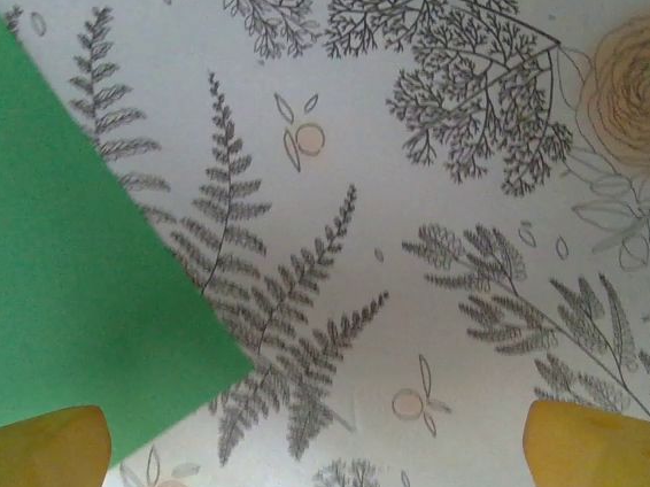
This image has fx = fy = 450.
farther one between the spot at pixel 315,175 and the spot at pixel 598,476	the spot at pixel 315,175
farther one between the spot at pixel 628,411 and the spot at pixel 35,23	the spot at pixel 628,411
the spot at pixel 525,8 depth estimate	11.4 centimeters
